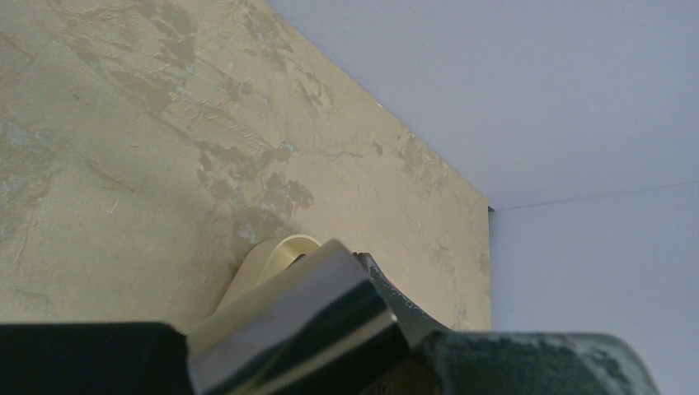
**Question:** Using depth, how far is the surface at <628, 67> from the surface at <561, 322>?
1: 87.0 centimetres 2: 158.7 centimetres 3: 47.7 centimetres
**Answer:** 3

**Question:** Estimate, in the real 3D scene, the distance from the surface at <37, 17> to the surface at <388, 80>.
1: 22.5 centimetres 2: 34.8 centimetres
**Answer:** 2

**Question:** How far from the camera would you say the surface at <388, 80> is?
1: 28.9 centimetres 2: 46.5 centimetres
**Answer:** 2

